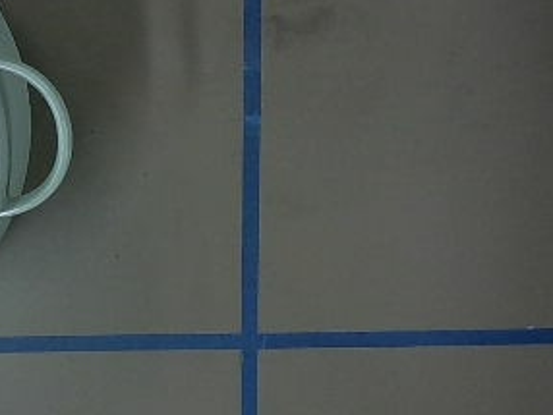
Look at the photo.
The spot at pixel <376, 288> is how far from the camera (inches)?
21.4

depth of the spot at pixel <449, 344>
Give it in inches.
22.0

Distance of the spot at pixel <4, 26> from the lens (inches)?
17.8

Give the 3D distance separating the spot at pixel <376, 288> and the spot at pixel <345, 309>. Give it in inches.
0.9

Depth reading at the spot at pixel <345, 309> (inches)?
21.5

